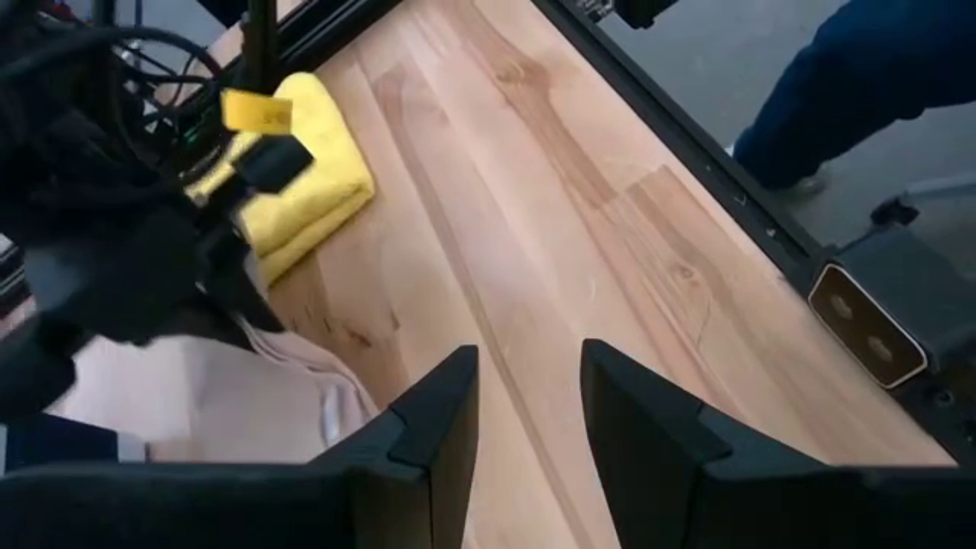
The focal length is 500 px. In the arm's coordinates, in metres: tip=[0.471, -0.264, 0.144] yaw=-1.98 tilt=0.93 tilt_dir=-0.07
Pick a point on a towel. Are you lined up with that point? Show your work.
Towel: pixel (293, 218)
Going straight down, the gripper lands at: (641, 457)
Gap right in the image ≈ -0.208 m
Gap up in the image ≈ 0.169 m
Image right, in the arm's axes = (cos(yaw), sin(yaw)) = (cos(-1.98), sin(-1.98)) = (-0.398, -0.917)
Image up, in the arm's axes = (-sin(yaw), cos(yaw)) = (0.917, -0.398)
Move = gap right × image right + gap up × image up = -0.208 × (-0.398, -0.917) + 0.169 × (0.917, -0.398) = (0.238, 0.123) m
Target = tip + move = (0.471, -0.264) + (0.238, 0.123) = (0.709, -0.141) m
Length of the move = √(0.238² + 0.123²) = 0.268 m
Lined up (within 0.02 m)? 0.268 ≥ 0.02, so no
